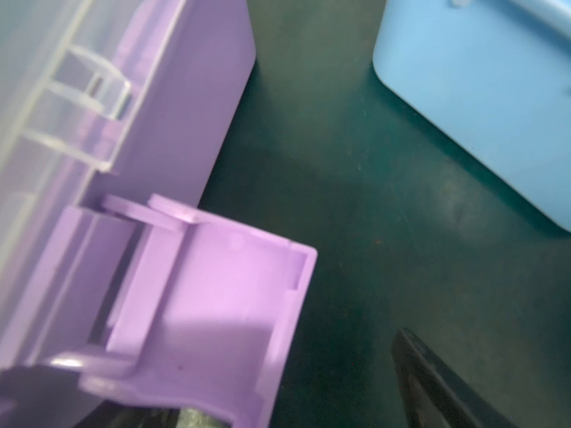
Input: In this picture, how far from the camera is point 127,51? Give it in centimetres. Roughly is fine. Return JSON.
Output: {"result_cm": 6}
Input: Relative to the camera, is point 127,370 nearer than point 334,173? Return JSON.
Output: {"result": true}
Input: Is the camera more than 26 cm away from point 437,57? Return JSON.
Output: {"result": false}
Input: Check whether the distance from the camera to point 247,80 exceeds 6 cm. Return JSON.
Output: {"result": true}
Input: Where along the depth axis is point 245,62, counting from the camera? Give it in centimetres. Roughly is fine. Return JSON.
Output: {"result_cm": 13}
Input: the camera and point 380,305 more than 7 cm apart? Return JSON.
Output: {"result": true}
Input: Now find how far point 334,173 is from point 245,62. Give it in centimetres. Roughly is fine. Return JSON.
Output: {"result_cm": 8}
